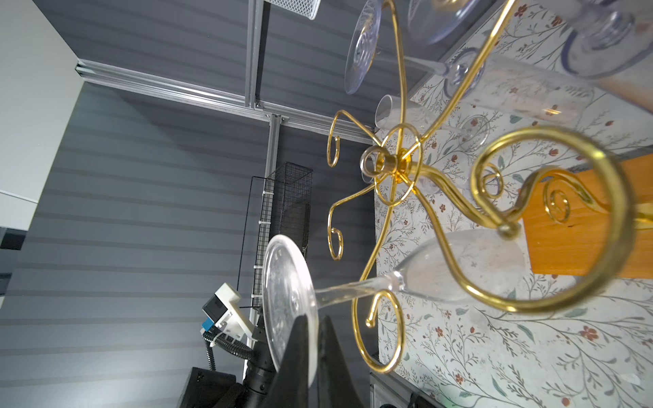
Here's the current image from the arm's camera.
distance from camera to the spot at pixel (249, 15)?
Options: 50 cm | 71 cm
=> 50 cm
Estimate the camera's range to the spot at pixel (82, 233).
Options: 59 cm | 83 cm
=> 59 cm
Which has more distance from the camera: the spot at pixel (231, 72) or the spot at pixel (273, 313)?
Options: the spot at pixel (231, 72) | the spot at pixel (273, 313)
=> the spot at pixel (231, 72)
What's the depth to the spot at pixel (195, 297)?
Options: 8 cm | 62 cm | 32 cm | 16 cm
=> 62 cm
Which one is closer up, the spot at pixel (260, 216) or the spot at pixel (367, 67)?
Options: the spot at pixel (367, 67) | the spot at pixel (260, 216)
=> the spot at pixel (367, 67)
